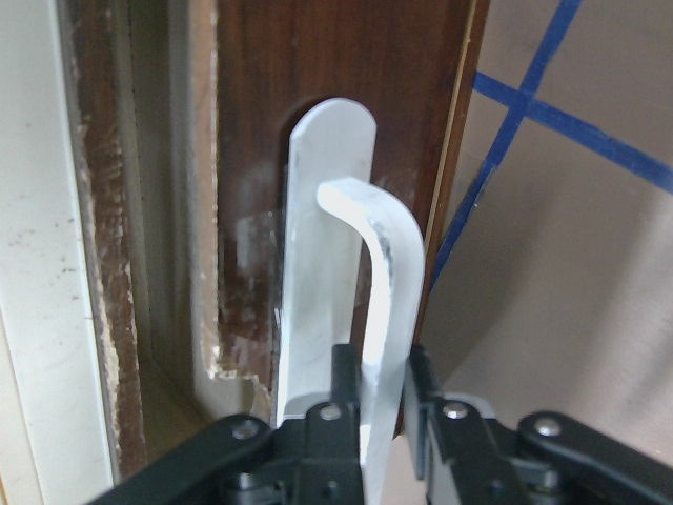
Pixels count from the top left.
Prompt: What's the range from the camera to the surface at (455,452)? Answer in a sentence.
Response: It's 9.4 cm away.

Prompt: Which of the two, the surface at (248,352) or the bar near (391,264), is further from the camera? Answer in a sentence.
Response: The surface at (248,352) is the more distant one.

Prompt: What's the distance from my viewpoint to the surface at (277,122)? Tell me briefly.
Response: Approximately 12.3 cm.

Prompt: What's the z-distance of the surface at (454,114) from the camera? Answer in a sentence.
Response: It's 27.3 cm away.

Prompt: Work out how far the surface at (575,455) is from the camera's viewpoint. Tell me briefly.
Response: Close to 9.5 cm.

